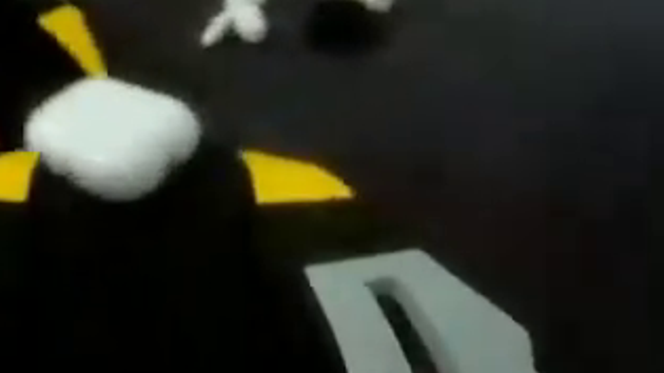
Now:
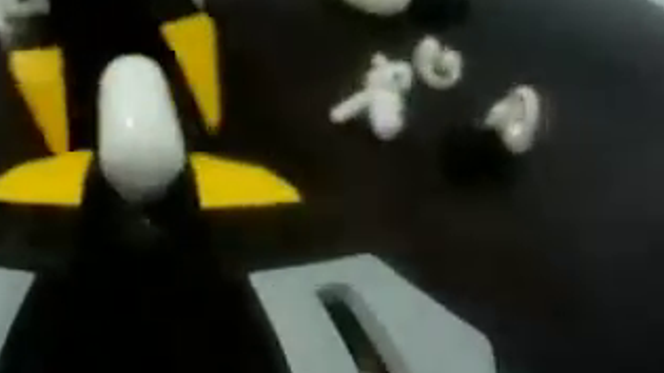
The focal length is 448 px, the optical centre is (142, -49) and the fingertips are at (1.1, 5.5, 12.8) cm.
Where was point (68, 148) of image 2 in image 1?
out of view
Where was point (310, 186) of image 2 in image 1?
[204, 100]
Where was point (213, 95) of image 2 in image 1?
[96, 57]
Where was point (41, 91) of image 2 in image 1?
out of view
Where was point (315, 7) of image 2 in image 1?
out of view
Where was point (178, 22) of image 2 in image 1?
[50, 14]
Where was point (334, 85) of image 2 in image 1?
[199, 20]
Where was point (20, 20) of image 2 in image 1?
out of view
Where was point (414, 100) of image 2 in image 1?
[272, 5]
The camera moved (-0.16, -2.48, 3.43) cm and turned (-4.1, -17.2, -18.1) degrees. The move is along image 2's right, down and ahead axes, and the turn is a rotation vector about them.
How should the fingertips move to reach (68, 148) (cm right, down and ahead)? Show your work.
Same point in image 1: out of view, so can't triangulate
Estimated depth: about 14.6 cm
Right of the camera: about -2.6 cm
Down from the camera: about 7.0 cm
From the fingertips = (right, down, depth) - fingertips = (-2.6, 7.0, 14.6) - (1.1, 5.5, 12.8) = (-3.7, 1.5, 1.8) cm
Between the fingers? no
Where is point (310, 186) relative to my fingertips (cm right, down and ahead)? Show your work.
Same point in image 1: (204, 100)
Lens distortion: too large to triangulate
Estimated depth: about 13.6 cm
Right of the camera: about 6.0 cm
Down from the camera: about 8.4 cm
From the fingertips = (right, down, depth) - fingertips = (6.0, 8.4, 13.6) - (1.1, 5.5, 12.8) = (4.9, 2.9, 0.8) cm
Between the fingers? no
